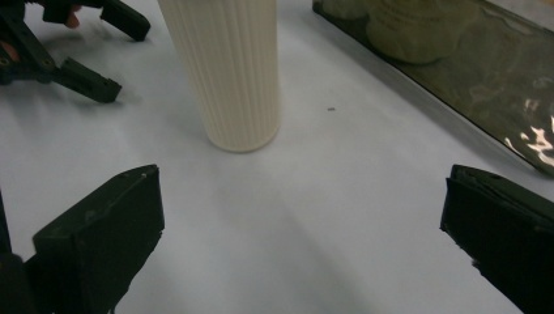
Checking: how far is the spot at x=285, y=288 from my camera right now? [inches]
6.1 in

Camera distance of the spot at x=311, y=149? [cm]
20.4 cm

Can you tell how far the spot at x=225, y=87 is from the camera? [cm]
16.2 cm

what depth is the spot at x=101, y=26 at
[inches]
11.7 in

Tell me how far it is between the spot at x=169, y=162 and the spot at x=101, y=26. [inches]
7.9 in

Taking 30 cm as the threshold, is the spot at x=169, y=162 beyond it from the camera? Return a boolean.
False

